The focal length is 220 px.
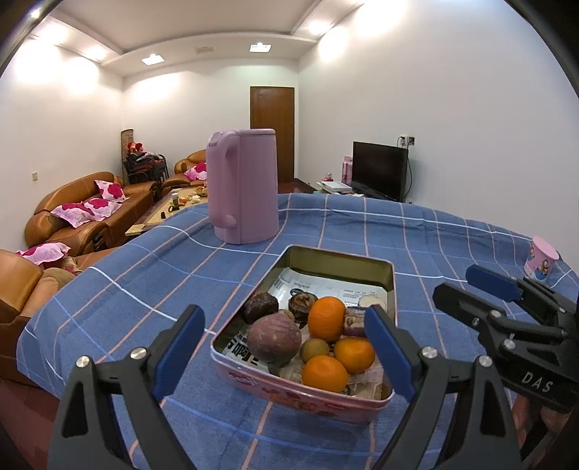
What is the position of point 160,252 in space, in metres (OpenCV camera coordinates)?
(-0.214, 0.009, 0.344)

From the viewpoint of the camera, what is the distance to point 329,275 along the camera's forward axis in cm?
31.9

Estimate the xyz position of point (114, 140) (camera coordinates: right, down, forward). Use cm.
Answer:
(-308.2, -195.2, 278.8)

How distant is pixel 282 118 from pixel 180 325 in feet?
15.088

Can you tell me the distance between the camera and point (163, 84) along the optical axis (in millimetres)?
2907

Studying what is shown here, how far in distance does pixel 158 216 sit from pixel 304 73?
3735mm

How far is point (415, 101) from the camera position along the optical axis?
1.242m

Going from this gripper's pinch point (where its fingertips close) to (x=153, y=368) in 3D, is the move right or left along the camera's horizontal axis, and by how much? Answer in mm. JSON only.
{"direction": "left", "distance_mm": 44}

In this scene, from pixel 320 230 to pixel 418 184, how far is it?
149.8cm

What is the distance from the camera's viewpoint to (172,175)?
377.3cm

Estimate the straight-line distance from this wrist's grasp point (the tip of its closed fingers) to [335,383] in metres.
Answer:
0.086

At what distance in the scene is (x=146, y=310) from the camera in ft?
0.784

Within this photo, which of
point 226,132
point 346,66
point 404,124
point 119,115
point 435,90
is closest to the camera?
point 226,132

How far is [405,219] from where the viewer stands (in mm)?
439

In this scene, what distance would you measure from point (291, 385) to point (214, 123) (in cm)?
442.3

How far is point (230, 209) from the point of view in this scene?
387mm

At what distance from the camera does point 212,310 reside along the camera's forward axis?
0.843 feet

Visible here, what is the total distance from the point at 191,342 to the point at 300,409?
0.406 ft

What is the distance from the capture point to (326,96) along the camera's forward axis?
2.653 metres

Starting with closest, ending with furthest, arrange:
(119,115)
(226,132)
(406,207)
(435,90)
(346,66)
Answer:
(226,132), (406,207), (435,90), (346,66), (119,115)

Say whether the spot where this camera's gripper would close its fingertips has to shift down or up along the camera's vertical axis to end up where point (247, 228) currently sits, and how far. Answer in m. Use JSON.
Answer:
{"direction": "up", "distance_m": 0.070}

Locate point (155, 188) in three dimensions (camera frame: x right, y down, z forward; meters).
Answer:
(-1.995, -0.923, 2.961)

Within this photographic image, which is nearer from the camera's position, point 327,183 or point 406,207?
point 406,207

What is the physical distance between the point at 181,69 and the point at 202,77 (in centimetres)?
49.9

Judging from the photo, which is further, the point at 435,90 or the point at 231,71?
the point at 231,71

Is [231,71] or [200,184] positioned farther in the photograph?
[231,71]

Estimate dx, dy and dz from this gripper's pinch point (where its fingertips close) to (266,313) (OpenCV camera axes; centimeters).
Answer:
(-1.6, 2.8, 7.1)
